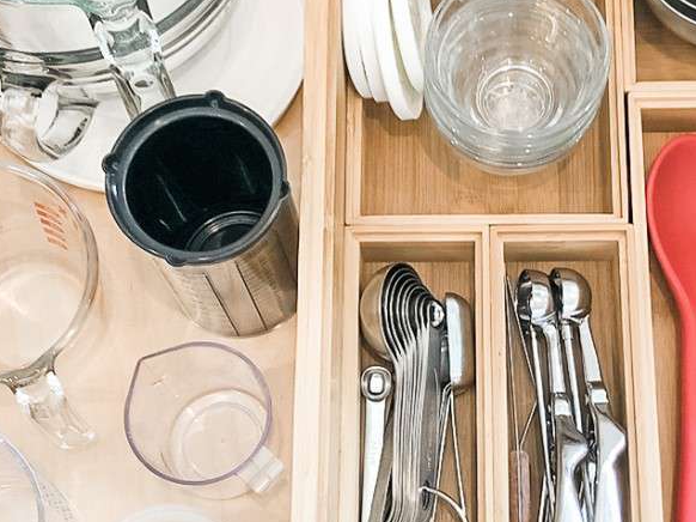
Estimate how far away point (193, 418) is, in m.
0.767
